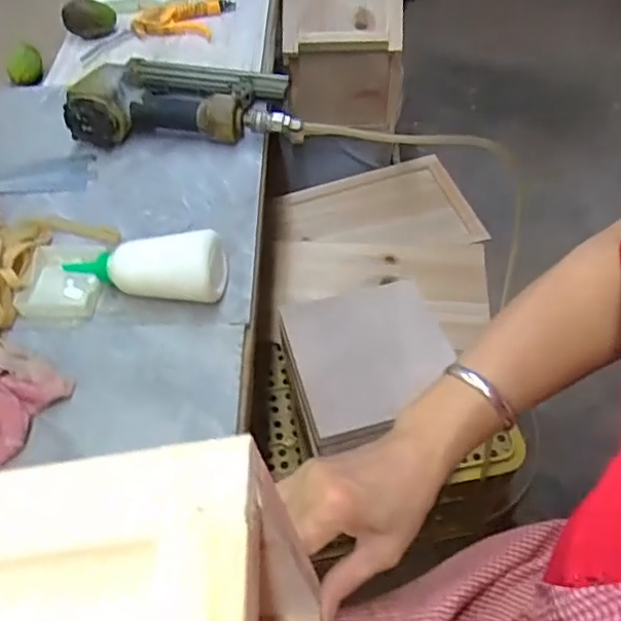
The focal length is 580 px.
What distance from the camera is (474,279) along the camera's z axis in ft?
3.370

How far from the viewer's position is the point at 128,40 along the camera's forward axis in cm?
82.1

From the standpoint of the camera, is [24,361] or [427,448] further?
[24,361]

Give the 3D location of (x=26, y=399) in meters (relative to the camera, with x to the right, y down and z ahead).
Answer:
(-0.235, 0.073, 0.481)

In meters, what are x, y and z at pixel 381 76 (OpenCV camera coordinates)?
(0.132, -0.431, 1.075)

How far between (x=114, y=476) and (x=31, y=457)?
31.5 centimetres

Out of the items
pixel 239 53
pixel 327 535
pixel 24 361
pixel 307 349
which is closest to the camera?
pixel 327 535

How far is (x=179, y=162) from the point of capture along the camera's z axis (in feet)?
2.184

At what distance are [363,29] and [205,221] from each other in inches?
22.96

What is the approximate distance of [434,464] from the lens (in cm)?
39.2

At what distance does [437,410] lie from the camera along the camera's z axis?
407 millimetres

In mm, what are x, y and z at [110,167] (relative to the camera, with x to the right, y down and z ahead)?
(-227, -163, 662)

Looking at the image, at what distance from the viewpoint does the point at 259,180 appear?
2.103 feet

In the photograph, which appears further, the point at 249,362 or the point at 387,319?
the point at 387,319

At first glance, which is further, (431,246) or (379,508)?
(431,246)

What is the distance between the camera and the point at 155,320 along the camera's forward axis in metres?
0.540

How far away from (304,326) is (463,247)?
1.625 ft

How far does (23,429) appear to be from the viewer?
468 millimetres

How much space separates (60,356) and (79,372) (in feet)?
0.088

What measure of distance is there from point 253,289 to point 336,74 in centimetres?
67.0

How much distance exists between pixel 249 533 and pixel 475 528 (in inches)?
39.13

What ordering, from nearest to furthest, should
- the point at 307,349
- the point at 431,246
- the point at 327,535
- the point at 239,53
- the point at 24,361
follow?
the point at 327,535 → the point at 24,361 → the point at 307,349 → the point at 239,53 → the point at 431,246

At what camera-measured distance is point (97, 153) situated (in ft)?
2.250
